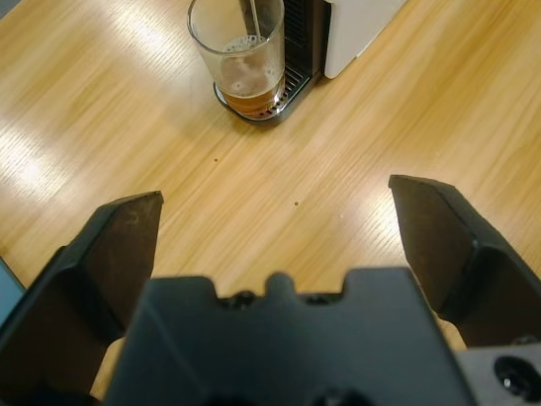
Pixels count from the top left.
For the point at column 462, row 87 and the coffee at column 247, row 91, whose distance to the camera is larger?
The point at column 462, row 87.
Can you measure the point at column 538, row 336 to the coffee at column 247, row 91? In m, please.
About 0.247 m.
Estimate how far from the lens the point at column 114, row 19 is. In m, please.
About 0.372 m.
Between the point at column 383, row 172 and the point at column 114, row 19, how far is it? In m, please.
About 0.374 m.
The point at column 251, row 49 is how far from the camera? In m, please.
About 0.216 m.
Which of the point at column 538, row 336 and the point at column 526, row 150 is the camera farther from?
The point at column 526, row 150.
